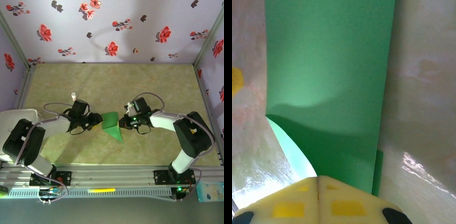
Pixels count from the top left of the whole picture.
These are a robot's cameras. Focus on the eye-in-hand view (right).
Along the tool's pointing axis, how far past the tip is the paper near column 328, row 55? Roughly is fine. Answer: 2 inches
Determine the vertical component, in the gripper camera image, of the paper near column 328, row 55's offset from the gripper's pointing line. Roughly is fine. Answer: Up 2 inches
